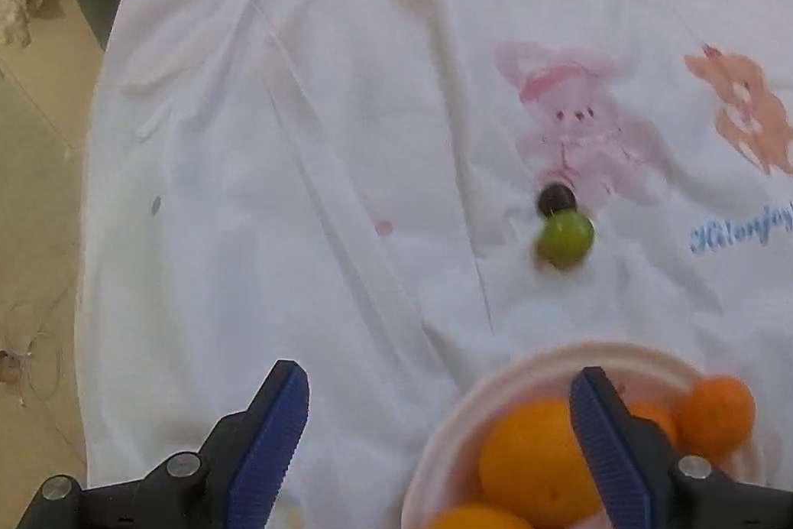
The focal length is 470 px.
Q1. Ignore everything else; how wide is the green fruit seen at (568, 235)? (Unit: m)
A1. Approximately 0.029 metres

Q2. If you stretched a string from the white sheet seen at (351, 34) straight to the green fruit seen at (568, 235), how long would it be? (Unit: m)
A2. Approximately 0.220 metres

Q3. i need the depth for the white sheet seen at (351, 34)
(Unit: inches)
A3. Approximately 12.9 inches

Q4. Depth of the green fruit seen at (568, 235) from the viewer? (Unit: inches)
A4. Approximately 10.2 inches

